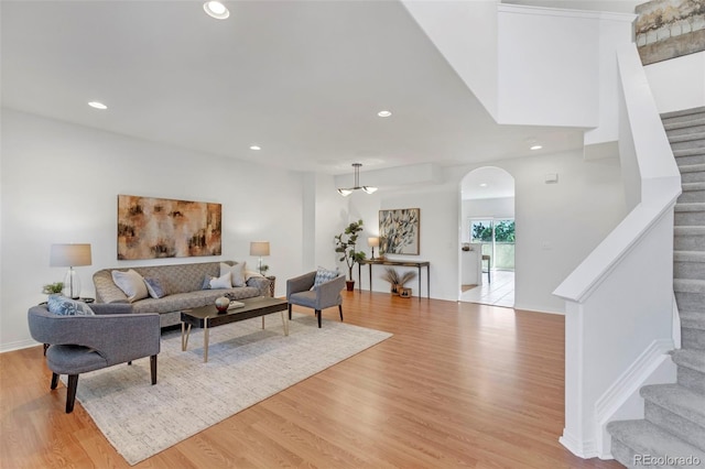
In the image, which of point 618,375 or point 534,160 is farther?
point 534,160

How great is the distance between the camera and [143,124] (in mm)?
4180

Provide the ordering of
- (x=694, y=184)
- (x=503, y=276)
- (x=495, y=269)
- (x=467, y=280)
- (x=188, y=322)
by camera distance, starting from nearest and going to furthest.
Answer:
(x=694, y=184), (x=188, y=322), (x=467, y=280), (x=503, y=276), (x=495, y=269)

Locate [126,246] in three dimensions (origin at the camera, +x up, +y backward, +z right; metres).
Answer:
(-0.17, -4.64, -3.40)

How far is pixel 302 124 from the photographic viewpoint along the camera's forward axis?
162 inches

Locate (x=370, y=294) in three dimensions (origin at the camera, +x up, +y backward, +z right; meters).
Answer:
(-1.41, -7.26, 0.43)

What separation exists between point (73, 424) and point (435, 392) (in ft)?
9.11

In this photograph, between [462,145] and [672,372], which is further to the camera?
[462,145]

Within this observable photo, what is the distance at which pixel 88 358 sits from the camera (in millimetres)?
2455

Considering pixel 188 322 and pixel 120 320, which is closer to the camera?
pixel 120 320

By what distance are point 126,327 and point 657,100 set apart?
21.4ft

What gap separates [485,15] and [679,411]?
3.73m

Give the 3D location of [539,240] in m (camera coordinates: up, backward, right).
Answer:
(-0.11, -5.62, 3.40)

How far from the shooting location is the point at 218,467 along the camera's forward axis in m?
1.82

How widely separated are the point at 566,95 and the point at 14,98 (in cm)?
639

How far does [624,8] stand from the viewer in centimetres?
410

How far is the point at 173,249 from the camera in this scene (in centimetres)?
515

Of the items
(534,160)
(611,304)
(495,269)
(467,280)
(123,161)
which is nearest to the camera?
(611,304)

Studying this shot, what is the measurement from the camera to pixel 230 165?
19.9 ft

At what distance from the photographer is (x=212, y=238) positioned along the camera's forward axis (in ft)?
18.6

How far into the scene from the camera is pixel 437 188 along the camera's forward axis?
22.5 feet

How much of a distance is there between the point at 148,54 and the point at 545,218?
6.08m

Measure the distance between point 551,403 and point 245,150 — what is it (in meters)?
5.42
